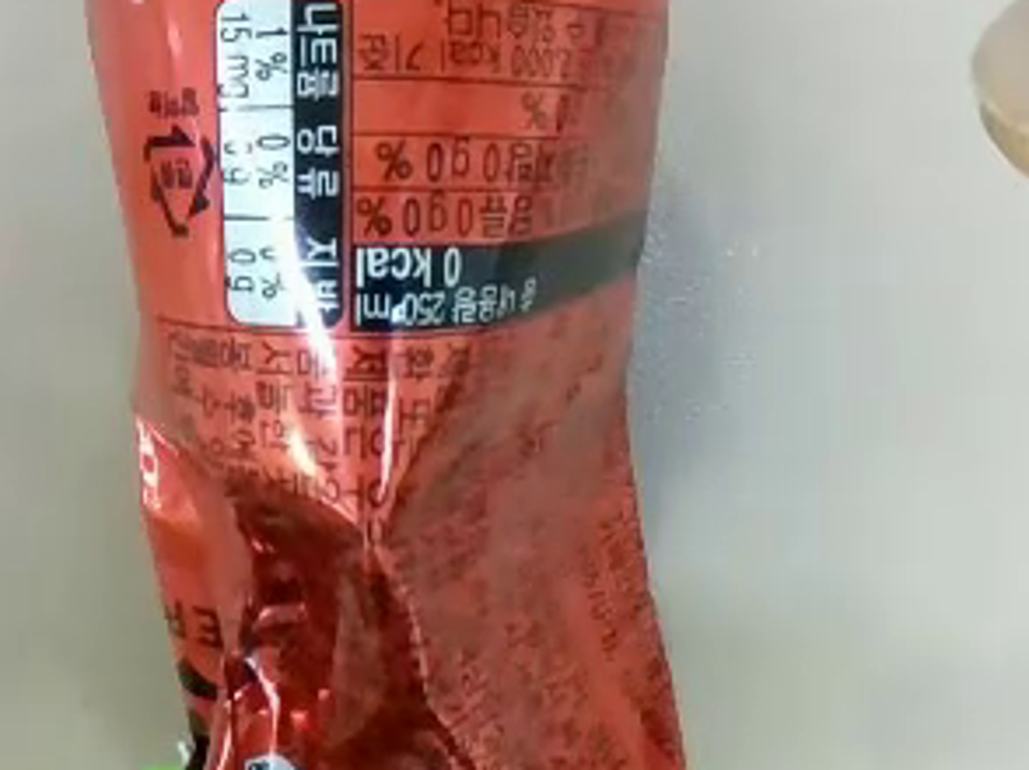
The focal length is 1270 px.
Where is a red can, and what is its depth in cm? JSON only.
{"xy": [379, 78], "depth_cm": 8.8}
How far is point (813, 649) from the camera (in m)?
0.158
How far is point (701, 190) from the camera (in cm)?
13.6
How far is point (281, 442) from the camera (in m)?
0.097
